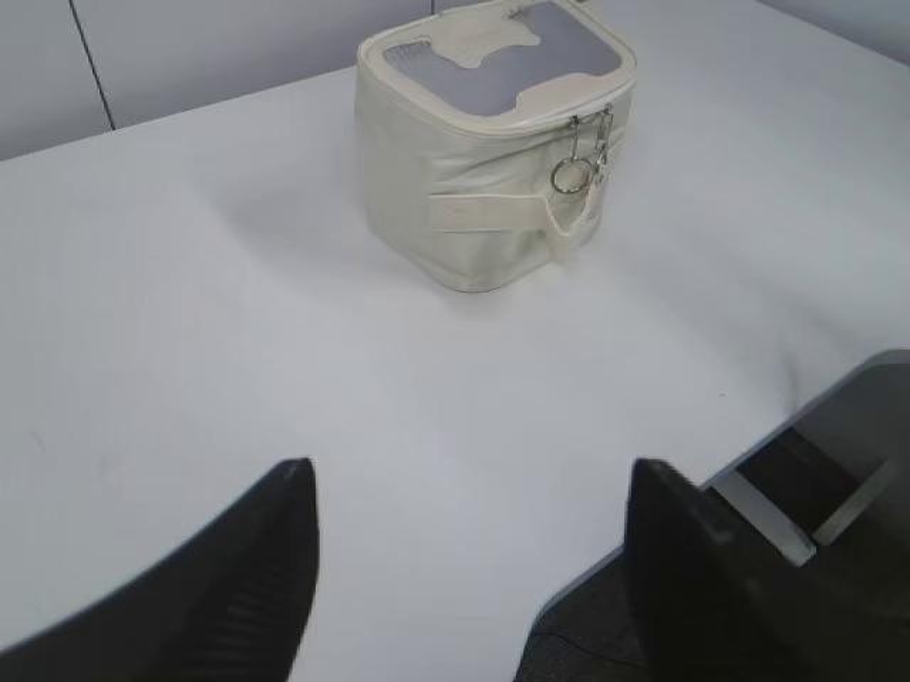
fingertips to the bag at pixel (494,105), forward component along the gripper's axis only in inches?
13.9
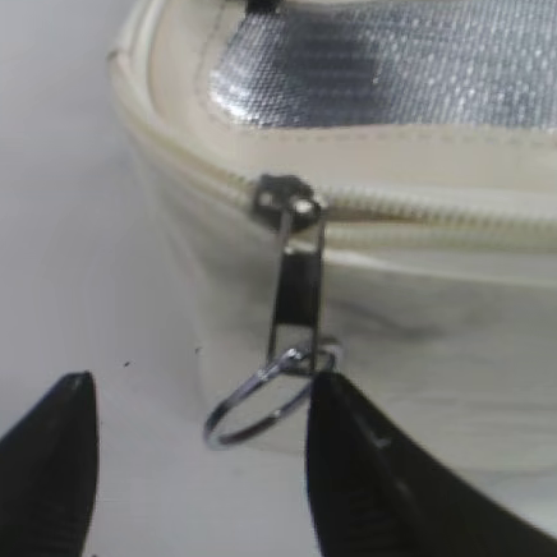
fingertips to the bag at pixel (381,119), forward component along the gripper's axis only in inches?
0.5
